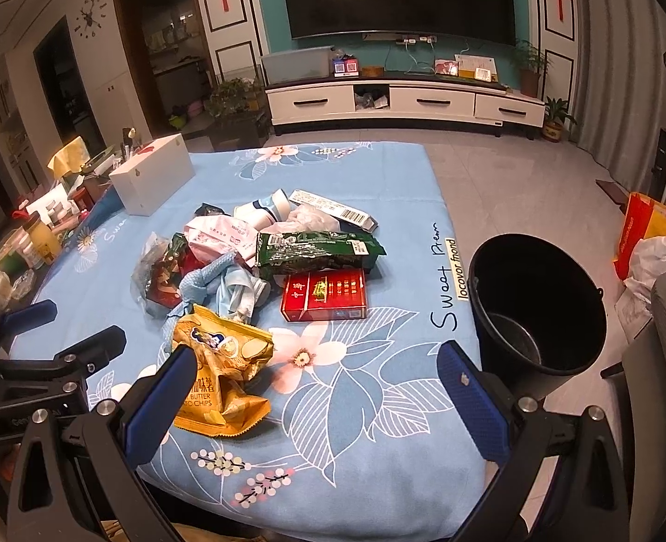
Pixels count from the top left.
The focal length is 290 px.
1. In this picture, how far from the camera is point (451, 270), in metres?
0.336 metres
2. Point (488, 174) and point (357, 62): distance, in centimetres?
112.6 centimetres
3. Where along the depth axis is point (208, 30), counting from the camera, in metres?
1.498 metres
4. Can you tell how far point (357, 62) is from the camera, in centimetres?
154.2 centimetres
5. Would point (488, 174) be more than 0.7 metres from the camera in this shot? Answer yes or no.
yes
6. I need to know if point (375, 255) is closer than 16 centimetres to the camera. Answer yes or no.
no
